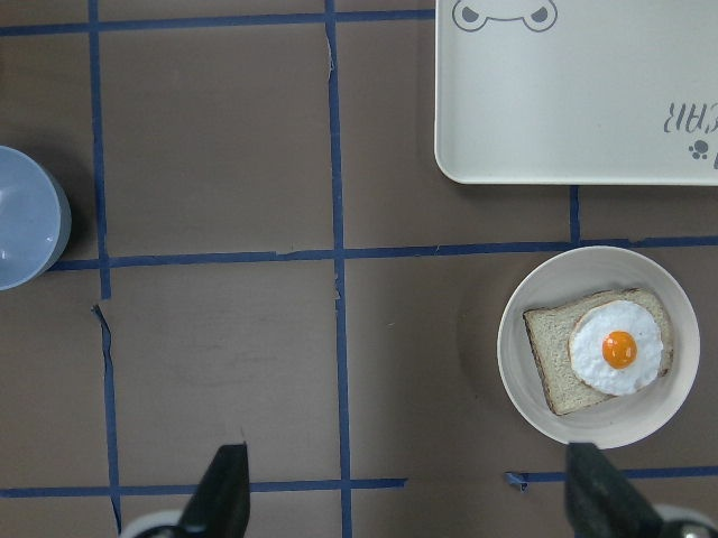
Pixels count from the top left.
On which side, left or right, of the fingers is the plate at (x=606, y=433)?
For the plate at (x=606, y=433), it's right.

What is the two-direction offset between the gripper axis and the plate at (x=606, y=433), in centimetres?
The gripper should go 23 centimetres right and 14 centimetres down.

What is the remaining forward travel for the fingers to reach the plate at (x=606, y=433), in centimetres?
Approximately 34 centimetres.

